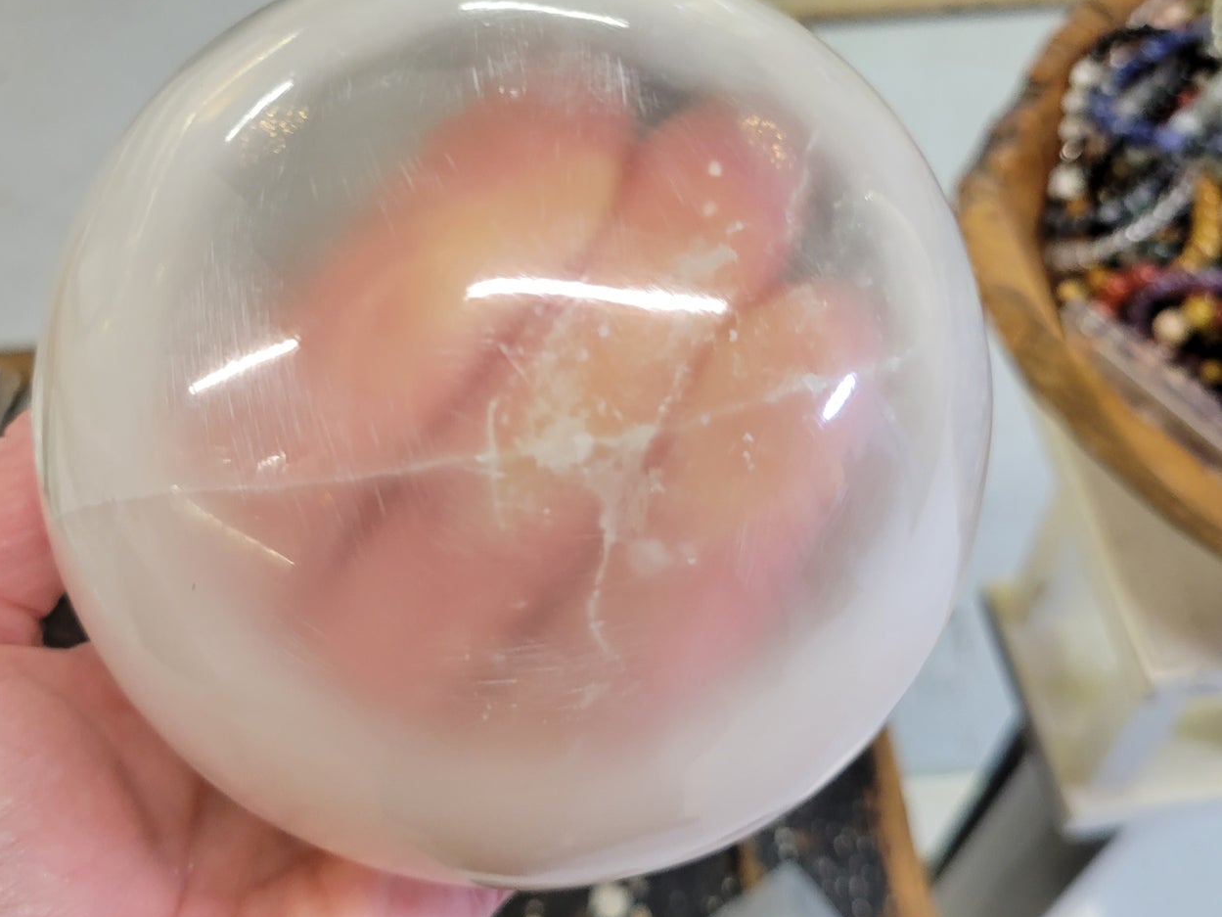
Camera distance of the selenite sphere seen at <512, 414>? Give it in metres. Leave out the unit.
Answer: 0.298
